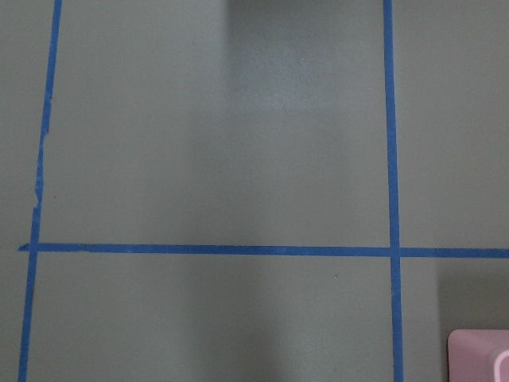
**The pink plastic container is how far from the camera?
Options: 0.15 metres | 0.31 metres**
0.31 metres

